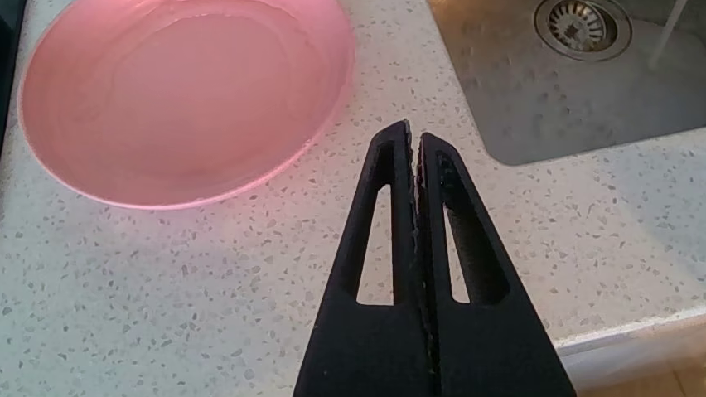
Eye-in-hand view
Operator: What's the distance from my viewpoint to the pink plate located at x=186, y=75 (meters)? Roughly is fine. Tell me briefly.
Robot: That's 0.36 m.
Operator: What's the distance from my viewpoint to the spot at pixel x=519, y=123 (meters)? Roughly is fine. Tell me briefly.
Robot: That's 0.58 m.
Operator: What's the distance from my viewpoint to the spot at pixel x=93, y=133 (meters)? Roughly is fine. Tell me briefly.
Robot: That's 0.34 m.
